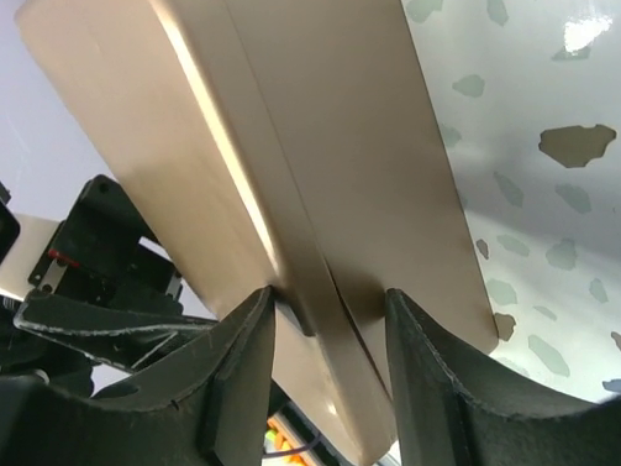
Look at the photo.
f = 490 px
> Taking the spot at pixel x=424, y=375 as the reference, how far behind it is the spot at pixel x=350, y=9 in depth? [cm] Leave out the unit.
3.1
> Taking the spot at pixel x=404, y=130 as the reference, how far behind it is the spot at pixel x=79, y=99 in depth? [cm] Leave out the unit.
5.8
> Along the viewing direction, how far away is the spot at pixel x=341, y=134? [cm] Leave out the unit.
12.1
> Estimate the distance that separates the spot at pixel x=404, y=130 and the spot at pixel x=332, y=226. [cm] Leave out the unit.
3.4
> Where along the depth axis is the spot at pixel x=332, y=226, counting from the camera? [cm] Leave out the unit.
12.7
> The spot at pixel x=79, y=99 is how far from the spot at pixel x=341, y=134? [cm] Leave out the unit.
12.2
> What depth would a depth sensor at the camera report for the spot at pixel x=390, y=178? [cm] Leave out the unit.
13.5
